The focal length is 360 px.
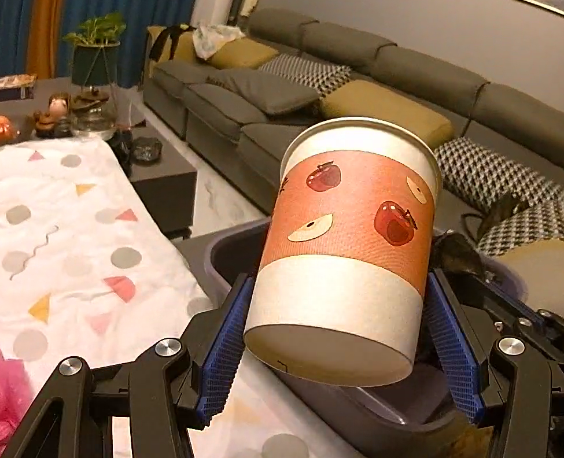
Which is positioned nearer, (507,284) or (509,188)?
(507,284)

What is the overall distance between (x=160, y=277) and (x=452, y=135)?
1.544 meters

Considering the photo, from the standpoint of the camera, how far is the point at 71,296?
0.265 m

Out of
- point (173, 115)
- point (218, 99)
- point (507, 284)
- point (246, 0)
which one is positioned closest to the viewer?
point (507, 284)

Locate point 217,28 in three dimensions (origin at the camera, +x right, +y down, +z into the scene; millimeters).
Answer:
(-551, -1502, 2354)

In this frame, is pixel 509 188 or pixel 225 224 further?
pixel 225 224

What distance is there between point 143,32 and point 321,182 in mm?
3361

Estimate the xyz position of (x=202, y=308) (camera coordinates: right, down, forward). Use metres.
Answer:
(-0.070, 0.069, 0.297)

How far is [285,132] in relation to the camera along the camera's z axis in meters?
1.494

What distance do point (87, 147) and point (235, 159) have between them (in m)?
1.178

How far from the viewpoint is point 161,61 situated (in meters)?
2.285

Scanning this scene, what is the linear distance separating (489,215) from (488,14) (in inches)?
48.11

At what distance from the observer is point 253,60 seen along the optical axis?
2.111 m

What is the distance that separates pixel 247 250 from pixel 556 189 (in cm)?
129.3

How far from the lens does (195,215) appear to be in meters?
1.529

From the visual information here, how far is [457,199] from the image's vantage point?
4.165 feet

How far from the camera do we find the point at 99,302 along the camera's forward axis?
0.271m

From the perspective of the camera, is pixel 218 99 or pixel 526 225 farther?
pixel 218 99

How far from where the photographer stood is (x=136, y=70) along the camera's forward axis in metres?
2.857

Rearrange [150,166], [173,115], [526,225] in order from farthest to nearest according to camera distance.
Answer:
[173,115], [150,166], [526,225]

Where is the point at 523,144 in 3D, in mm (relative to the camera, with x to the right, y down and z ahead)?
(1104, -375, 1311)

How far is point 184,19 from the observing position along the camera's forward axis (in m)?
2.847

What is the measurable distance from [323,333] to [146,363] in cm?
4.5
